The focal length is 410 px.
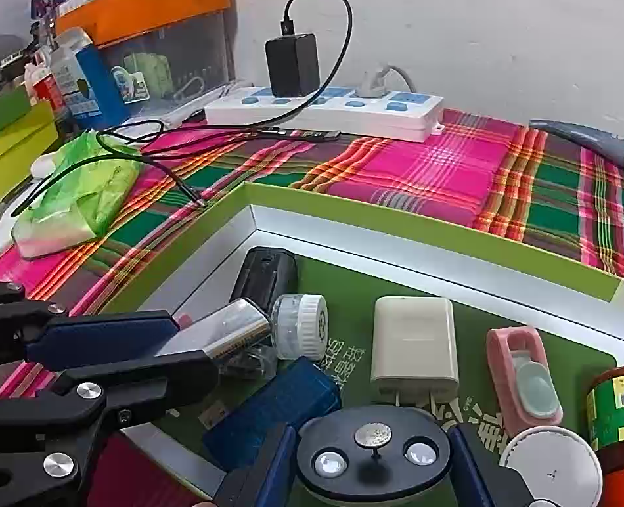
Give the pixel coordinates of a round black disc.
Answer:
(374, 460)

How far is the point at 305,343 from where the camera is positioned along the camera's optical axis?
152 millimetres

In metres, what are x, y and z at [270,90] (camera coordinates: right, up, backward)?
(-0.051, 0.190, -0.442)

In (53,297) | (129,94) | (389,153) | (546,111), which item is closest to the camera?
(53,297)

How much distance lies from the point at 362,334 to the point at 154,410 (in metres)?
0.099

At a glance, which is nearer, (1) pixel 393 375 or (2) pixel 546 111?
(1) pixel 393 375

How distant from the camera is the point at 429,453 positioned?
97 millimetres

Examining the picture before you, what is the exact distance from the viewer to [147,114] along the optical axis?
56.6 centimetres

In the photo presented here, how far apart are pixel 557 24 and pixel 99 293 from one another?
547 mm

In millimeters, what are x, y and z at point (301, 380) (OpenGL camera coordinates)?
(-4, -46, -142)

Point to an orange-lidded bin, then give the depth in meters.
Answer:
[161,36], 0.490 meters

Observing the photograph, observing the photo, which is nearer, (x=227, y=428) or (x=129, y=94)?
(x=227, y=428)

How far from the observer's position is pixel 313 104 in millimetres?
379

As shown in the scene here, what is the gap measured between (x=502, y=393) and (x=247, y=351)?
0.328 ft

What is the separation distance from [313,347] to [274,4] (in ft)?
1.966

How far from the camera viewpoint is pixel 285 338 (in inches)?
6.07

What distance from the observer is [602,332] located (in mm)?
151

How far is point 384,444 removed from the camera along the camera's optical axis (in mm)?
97

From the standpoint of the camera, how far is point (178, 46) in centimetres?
52.6
